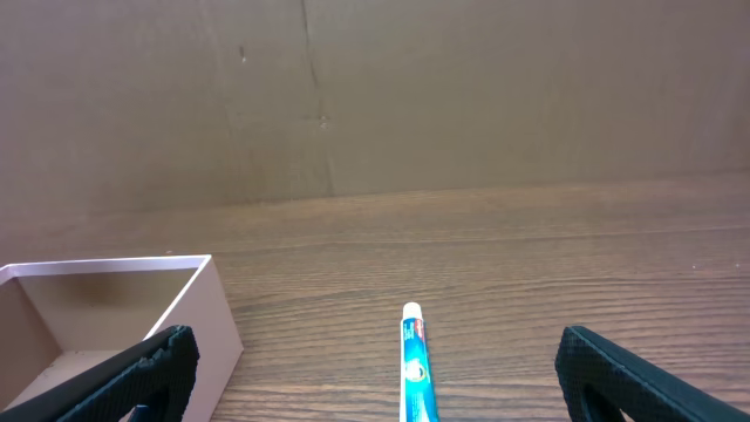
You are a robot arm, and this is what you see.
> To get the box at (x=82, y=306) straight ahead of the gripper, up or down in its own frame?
down
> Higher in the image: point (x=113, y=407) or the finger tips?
the finger tips
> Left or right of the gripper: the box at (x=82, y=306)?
left
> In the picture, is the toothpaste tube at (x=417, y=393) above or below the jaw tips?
below
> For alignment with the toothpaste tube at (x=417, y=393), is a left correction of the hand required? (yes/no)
no
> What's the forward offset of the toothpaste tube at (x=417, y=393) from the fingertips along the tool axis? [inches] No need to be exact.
roughly 5 inches
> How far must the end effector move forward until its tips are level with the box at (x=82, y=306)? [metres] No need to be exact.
roughly 0.20 metres
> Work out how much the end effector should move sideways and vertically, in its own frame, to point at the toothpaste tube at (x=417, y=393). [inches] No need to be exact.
1 inch right, then 6 inches down
